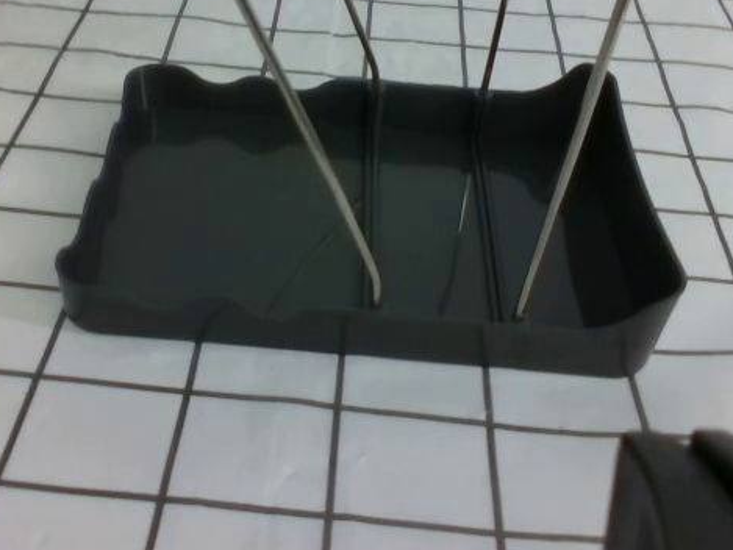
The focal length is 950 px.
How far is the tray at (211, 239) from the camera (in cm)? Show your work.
Actual size ≈ 20.7 cm
Edges: (98, 177), (660, 226)
Apparent size = √((660 - 98)² + (226 - 177)²) = 564 px
Distance from the camera = focal length × actual size / apparent size = 950 × 20.7 / 564 = 34.9 cm
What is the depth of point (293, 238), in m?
0.36
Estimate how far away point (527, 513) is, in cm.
27.1
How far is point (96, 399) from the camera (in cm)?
29.1
